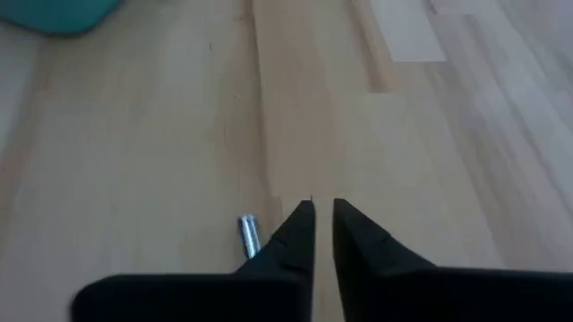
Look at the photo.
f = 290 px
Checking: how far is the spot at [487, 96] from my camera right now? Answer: roughly 0.194 metres
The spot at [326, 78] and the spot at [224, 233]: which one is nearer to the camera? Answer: the spot at [224, 233]
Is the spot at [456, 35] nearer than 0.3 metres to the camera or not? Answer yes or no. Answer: yes
